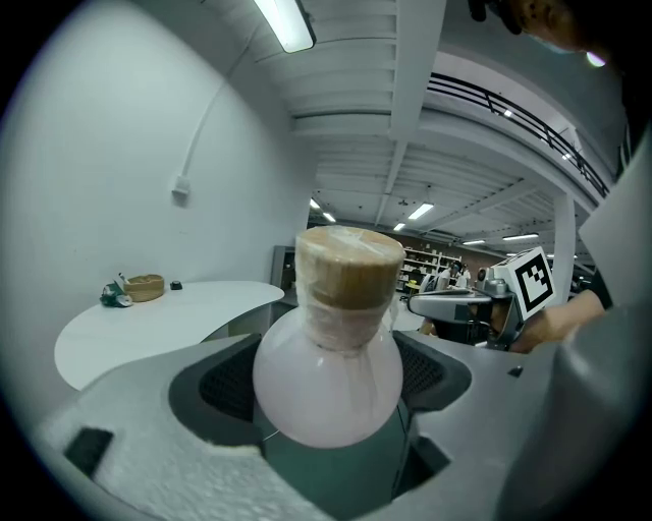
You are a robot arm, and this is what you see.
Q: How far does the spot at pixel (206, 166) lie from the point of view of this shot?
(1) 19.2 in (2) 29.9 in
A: (2)
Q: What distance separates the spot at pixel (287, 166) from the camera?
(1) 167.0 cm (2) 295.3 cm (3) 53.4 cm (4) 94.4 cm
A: (1)
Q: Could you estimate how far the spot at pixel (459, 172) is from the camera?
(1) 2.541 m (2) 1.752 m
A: (2)
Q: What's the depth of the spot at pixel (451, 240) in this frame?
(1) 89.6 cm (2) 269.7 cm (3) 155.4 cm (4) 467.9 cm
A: (4)
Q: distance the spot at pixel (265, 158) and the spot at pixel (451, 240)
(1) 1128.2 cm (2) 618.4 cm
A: (2)
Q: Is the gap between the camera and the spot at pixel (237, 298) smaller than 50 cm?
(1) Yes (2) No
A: (2)
